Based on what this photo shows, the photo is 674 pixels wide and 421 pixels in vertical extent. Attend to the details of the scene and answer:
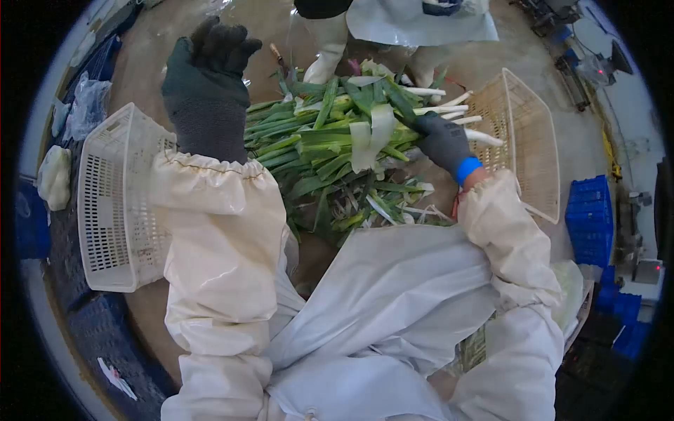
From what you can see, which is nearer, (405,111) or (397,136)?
(397,136)

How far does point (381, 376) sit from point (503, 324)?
0.571ft

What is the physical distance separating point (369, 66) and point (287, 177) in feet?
1.34

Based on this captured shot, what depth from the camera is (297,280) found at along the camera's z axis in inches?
27.65

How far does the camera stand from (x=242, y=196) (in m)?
0.14

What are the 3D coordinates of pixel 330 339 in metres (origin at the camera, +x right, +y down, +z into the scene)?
(-0.022, 0.221, 0.328)

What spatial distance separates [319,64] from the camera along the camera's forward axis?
2.278 feet

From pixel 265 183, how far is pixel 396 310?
0.30m

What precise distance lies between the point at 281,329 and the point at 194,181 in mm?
285

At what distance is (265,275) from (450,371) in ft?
2.58

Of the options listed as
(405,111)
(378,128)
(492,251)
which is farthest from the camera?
(405,111)

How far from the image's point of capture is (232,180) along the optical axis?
13.6 centimetres

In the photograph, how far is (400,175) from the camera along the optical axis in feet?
2.50

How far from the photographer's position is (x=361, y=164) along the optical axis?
1.535 feet

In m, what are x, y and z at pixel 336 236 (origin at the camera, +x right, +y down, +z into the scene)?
(-0.023, 0.080, 0.741)

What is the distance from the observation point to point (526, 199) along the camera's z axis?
0.78 metres

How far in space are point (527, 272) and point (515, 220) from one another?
7.5 centimetres

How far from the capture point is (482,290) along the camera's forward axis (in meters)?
0.31

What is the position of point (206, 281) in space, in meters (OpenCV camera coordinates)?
(-0.132, 0.066, 0.169)

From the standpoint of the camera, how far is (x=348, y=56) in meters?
0.78

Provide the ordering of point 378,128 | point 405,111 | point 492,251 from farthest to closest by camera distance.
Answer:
point 405,111 → point 378,128 → point 492,251

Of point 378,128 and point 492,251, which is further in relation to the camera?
point 378,128

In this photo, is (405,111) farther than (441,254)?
Yes
